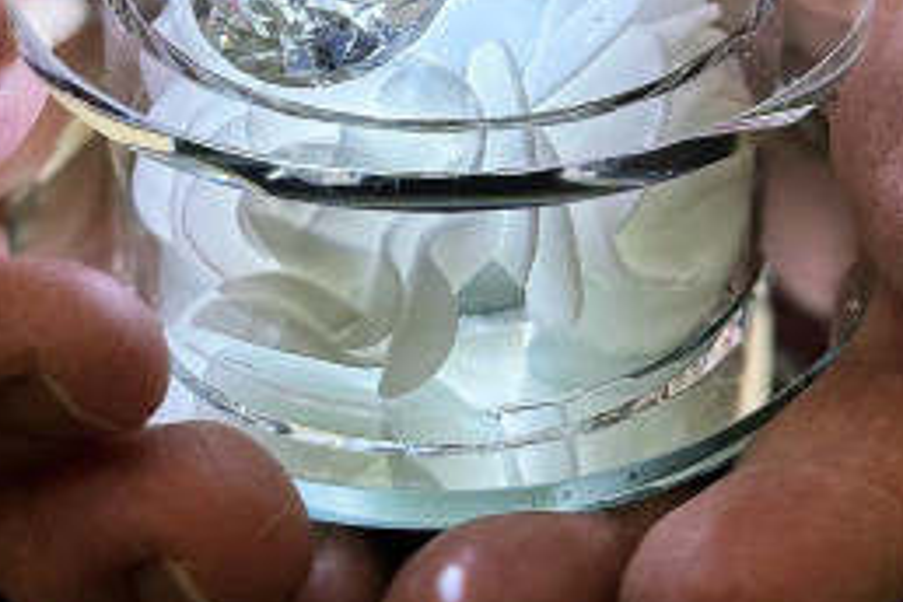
1. Range to the round glass base at (495,439)?
About 0.307 meters.
2. Report the point-to-point distance between the round glass base at (495,439) and the spot at pixel (491,481).
It's about 0.004 meters.
3. Tell me if the spot at pixel (250,320) is nearer to the camera than 0.6 meters. (Y/N)
Y.
4. Guess how far the spot at pixel (565,40) is from the lens.
0.304 meters from the camera.
5. Depth of the spot at pixel (491,481) from the viewer?
0.305 meters, roughly.
6. is the camera less than 0.1 meters away from the spot at pixel (617,313)
(Y/N)
N.
